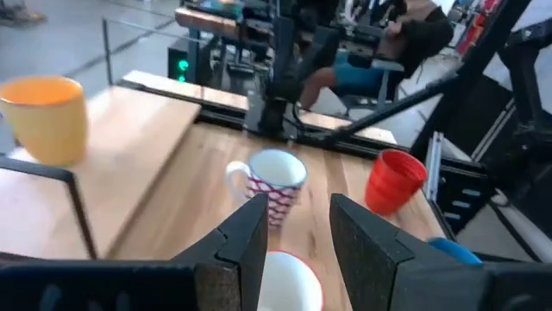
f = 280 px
Which side of the red-patterned mug located at (274,171), left or right as the camera sees it, would you poke so that it slides farther from the orange mug located at (43,106)?
left
Is the strip of image to the left of the orange mug located at (43,106) narrower than the strip to its right?
yes
Looking from the bottom of the picture upward, is the orange mug located at (43,106) seen later than the red-patterned mug located at (274,171)?
yes
In pixel coordinates with the origin at the top-left and y increasing downward, which has the larger y value: the red-rimmed mug located at (291,293) or the handle located at (236,167)?
the red-rimmed mug
